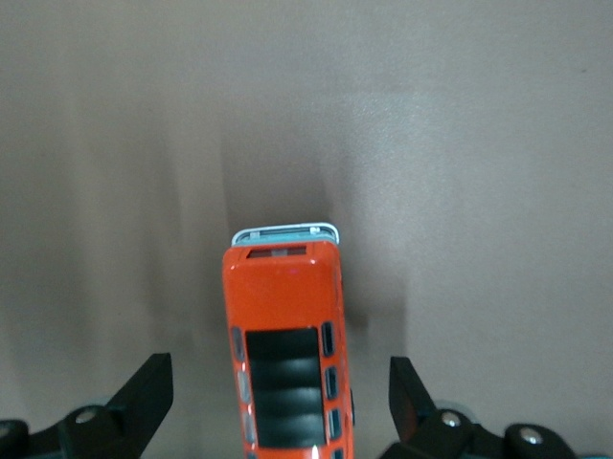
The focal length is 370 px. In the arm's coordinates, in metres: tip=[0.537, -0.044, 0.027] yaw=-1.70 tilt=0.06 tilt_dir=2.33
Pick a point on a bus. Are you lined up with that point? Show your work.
Bus: at (285, 344)
Spot straight below the gripper: (284, 365)
Error right in the image ≈ 0.003 m
Error up in the image ≈ 0.025 m
Image right, in the arm's axes = (cos(yaw), sin(yaw)) = (cos(-1.70), sin(-1.70)) = (-0.129, -0.992)
Image up, in the arm's axes = (-sin(yaw), cos(yaw)) = (0.992, -0.129)
Move = error right × image right + error up × image up = 0.003 × (-0.129, -0.992) + 0.025 × (0.992, -0.129) = (0.024, -0.006) m
Goal = tip + move = (0.537, -0.044) + (0.024, -0.006) = (0.561, -0.050) m
Distance to move = √(0.024² + (-0.006)²) = 0.025 m
Lined up (within 0.02 m)? 0.025 ≥ 0.02, so no
